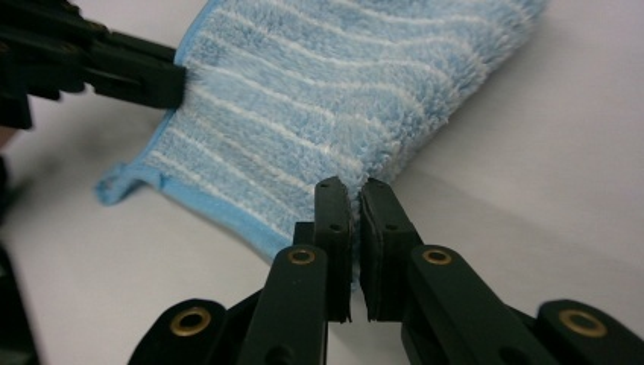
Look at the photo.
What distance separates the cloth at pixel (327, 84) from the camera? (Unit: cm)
13.8
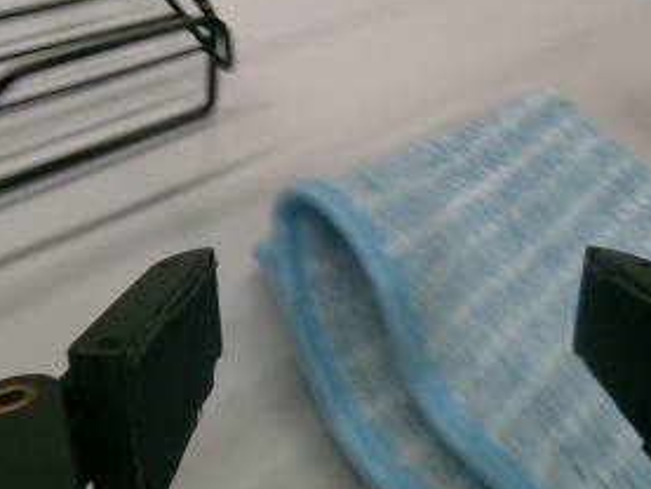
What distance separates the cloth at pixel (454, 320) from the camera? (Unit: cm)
15.2
